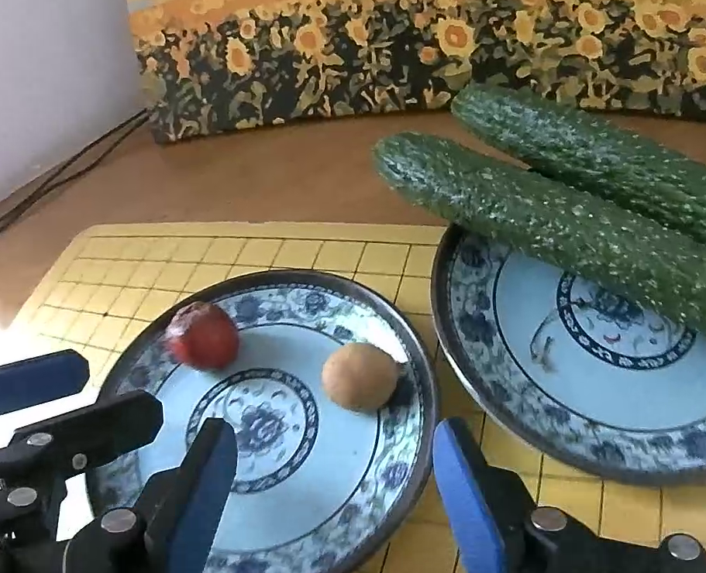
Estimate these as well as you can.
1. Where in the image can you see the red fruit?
[202, 336]
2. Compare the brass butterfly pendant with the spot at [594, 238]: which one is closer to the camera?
Can't see any brass butterfly pendant.
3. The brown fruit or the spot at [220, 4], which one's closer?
The brown fruit.
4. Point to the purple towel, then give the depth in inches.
Not in the image.
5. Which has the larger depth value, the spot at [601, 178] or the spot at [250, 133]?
The spot at [250, 133].
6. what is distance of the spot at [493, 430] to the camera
6.5 inches.
